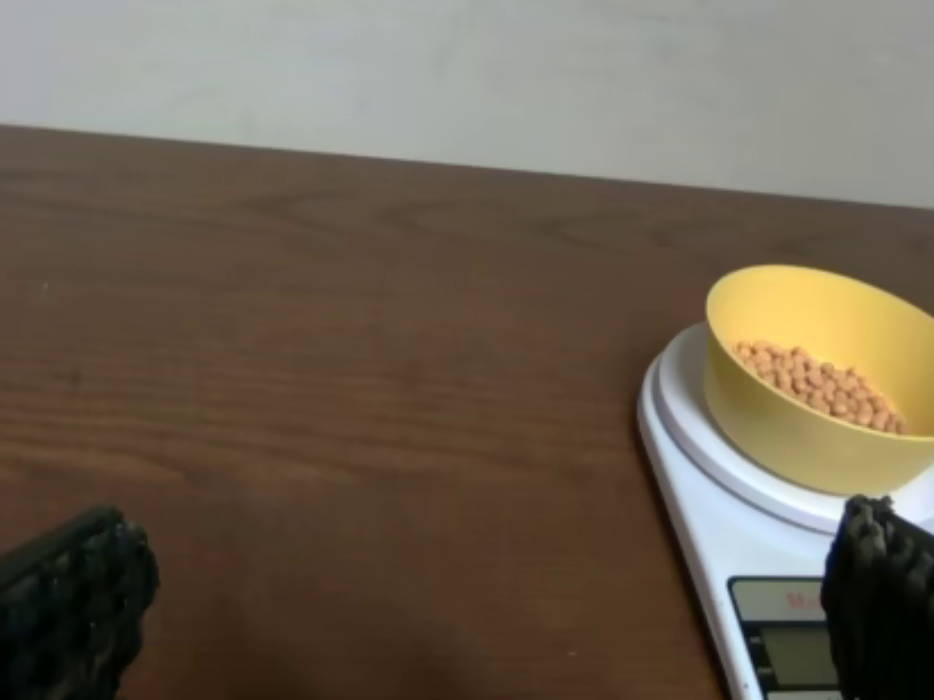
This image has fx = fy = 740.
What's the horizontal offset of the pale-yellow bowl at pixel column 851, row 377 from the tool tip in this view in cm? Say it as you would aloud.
seventeen centimetres to the right
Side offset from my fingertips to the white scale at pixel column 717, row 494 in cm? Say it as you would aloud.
nine centimetres to the right
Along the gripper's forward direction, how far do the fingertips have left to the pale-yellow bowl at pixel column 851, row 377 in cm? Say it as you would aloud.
twenty-three centimetres
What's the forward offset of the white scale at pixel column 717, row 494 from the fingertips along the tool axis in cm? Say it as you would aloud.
seventeen centimetres
